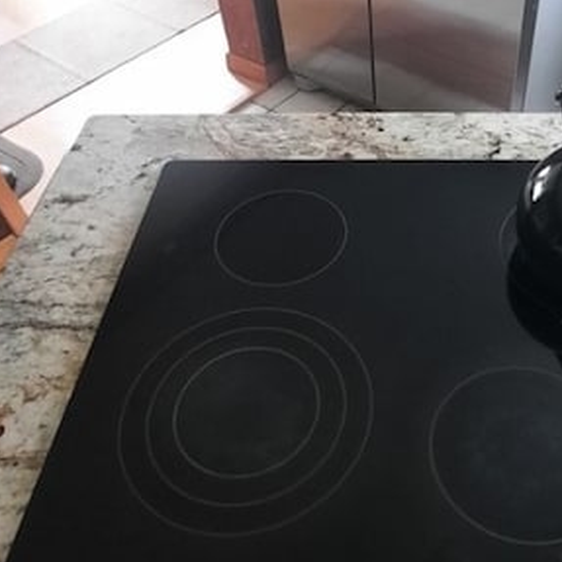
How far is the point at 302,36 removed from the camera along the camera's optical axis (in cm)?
239

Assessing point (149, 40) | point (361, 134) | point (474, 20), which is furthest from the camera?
point (149, 40)

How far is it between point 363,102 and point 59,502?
204cm

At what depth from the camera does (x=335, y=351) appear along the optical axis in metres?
0.67

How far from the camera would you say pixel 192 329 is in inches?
28.2

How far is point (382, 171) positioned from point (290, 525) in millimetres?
457

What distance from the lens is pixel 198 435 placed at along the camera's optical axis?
63cm

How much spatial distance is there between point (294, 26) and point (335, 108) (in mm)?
307

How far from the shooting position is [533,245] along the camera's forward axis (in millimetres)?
658

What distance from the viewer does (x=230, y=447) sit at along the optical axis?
0.62m

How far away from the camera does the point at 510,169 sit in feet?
2.72

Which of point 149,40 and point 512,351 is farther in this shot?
point 149,40

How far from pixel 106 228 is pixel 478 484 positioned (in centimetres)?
52

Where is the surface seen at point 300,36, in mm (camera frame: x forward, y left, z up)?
(2400, -76, 825)

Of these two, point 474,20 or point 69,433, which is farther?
point 474,20

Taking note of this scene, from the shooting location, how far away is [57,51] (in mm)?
2967

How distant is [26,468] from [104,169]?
42 cm

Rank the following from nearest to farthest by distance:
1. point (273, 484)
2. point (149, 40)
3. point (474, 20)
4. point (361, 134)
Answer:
point (273, 484) → point (361, 134) → point (474, 20) → point (149, 40)

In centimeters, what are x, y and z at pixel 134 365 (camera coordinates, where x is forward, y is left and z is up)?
(70, 13, -8)

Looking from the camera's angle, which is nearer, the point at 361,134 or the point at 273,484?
the point at 273,484

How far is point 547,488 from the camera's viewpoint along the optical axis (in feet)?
1.78

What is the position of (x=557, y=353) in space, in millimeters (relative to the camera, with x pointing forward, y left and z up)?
(633, -259, -68)

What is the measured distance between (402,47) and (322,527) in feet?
5.95
